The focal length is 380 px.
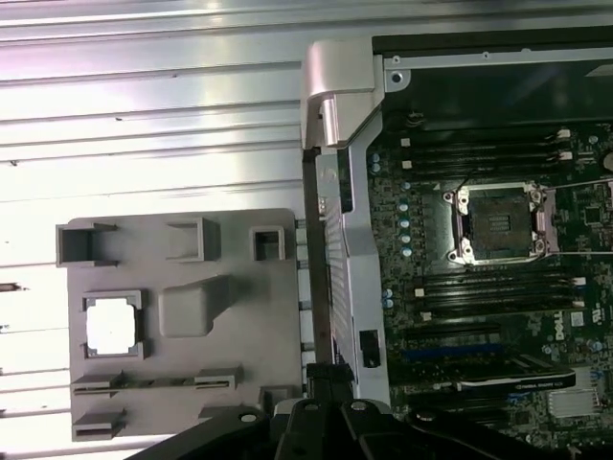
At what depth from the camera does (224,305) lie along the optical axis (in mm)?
327

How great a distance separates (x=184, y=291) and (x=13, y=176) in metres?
0.27

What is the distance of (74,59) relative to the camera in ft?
1.22

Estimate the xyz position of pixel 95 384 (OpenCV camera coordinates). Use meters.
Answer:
(-0.186, 0.132, 0.331)

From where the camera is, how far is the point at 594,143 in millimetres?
361

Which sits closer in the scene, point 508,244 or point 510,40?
point 510,40

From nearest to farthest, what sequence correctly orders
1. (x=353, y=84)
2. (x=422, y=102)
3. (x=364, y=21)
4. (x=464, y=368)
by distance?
(x=353, y=84)
(x=422, y=102)
(x=464, y=368)
(x=364, y=21)

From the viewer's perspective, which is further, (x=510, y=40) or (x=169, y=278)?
(x=169, y=278)

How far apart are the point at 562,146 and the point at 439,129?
11.2cm

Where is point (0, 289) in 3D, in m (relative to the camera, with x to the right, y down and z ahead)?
(-0.296, 0.053, 0.362)

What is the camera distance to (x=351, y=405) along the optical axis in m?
0.12

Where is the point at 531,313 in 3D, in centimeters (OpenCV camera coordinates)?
(21.1, 7.4, 35.3)

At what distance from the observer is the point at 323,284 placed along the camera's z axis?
0.35m

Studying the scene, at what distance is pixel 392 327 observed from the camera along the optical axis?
0.35 m

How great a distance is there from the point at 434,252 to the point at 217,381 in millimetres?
229

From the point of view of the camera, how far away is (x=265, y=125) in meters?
0.37

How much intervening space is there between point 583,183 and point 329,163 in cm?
28.8

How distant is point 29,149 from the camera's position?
1.206 feet

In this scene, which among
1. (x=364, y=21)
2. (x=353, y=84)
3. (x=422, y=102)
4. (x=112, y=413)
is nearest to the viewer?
(x=353, y=84)

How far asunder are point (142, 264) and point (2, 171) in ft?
0.55

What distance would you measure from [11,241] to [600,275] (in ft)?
1.86

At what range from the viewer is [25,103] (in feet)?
1.21

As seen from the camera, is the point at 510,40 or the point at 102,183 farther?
the point at 102,183
